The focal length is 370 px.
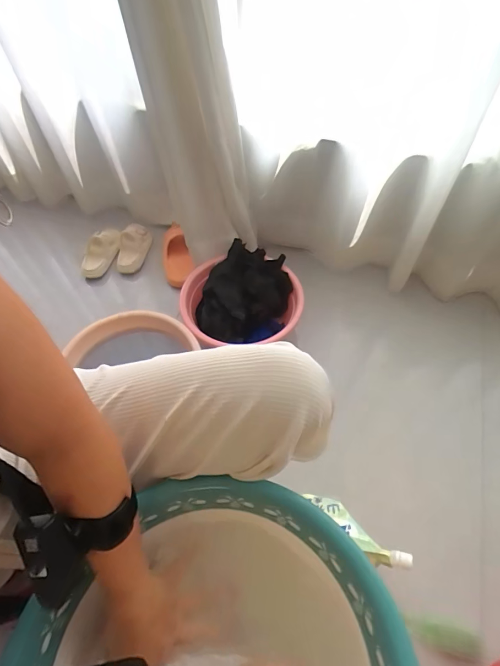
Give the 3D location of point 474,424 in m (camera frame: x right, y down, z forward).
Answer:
(0.749, 0.304, 1.228)

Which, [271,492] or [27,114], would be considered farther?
[27,114]

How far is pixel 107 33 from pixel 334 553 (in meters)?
0.992

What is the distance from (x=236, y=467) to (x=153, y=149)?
33.19 inches

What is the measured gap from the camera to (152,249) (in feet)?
3.992

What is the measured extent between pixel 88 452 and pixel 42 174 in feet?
3.899

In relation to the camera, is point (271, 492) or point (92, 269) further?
point (92, 269)

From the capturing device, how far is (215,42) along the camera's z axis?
600 millimetres

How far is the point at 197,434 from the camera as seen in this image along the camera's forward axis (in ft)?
1.241

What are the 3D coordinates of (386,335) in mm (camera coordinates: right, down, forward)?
(449, 8, 1208)

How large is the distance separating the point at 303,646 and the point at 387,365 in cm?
97.7

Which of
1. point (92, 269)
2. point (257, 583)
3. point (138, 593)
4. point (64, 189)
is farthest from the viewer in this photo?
point (64, 189)

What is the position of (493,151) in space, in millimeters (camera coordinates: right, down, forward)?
(502, -375, 759)

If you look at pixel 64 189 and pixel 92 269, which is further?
pixel 64 189

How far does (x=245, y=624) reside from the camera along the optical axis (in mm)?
433

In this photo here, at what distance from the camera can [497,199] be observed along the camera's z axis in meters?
0.847

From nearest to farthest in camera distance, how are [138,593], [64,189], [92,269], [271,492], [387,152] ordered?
[138,593]
[271,492]
[387,152]
[92,269]
[64,189]

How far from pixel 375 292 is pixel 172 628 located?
0.971 metres

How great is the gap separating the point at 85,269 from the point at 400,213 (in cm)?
87.2

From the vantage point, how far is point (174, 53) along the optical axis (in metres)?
0.673

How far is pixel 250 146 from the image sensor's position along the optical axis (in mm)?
880

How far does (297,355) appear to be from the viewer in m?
0.389

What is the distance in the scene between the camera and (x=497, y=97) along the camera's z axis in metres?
0.698
